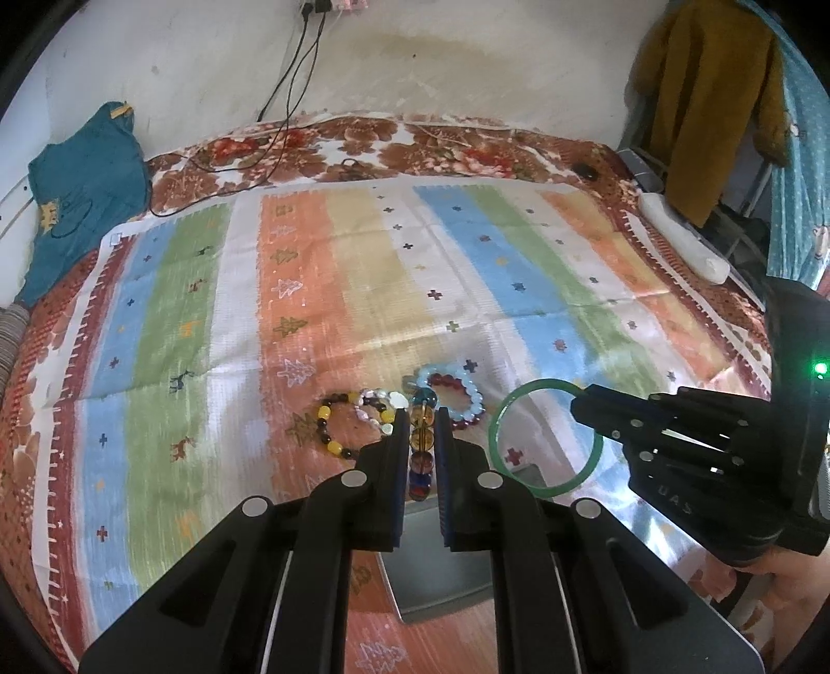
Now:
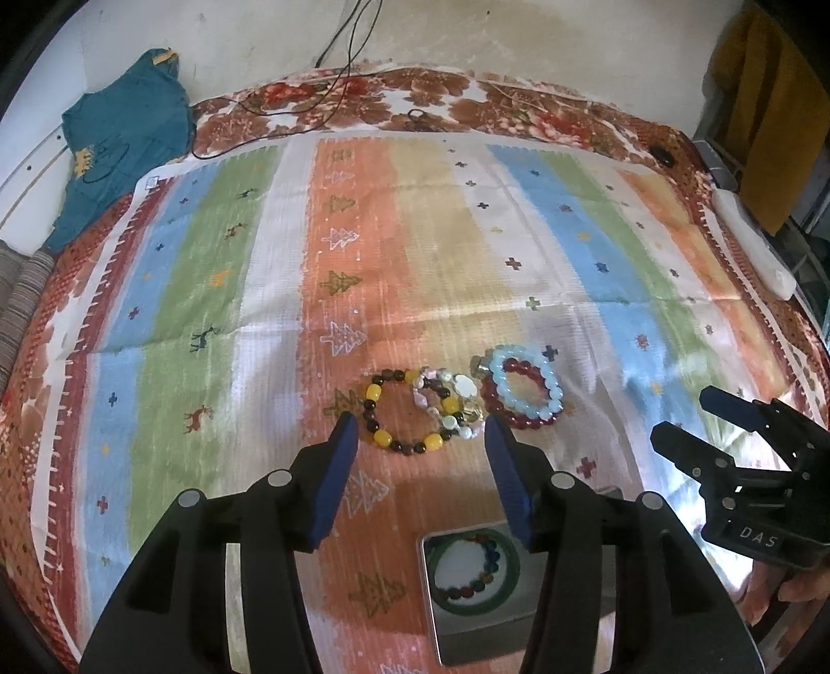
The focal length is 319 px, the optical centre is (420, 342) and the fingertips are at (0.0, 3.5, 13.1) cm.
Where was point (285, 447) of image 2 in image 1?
[257, 464]
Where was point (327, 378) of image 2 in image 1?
[286, 405]
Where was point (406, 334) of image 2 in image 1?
[347, 363]
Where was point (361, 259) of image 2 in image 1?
[306, 304]
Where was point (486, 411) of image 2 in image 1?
[417, 418]
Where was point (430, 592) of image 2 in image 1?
[387, 572]
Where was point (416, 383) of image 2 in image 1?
[357, 402]
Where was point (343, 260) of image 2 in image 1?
[291, 307]
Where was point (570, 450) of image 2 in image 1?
[496, 443]
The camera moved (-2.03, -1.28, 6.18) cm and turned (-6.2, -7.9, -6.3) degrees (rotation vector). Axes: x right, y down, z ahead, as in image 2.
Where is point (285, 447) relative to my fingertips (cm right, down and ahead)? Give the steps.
Same point in image 1: (257, 464)
Lens distortion: too large to triangulate
Depth by eye ≈ 22.6 cm
Right of the camera ≈ -10.7 cm
Down from the camera ≈ 8.3 cm
Offset = (right, down, depth) - fingertips = (-10.7, 8.3, 22.6) - (0.0, 3.5, 13.1) = (-10.7, 4.8, 9.5) cm
If I closed now, would that point be between the fingertips? no
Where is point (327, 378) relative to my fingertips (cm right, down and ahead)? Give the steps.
Same point in image 1: (286, 405)
Lens distortion: too large to triangulate
Depth by eye ≈ 26.3 cm
Right of the camera ≈ -8.0 cm
Down from the camera ≈ 3.1 cm
Offset = (right, down, depth) - fingertips = (-8.0, 3.1, 26.3) - (0.0, 3.5, 13.1) = (-8.0, -0.4, 13.2) cm
If I closed now, would that point be between the fingertips? no
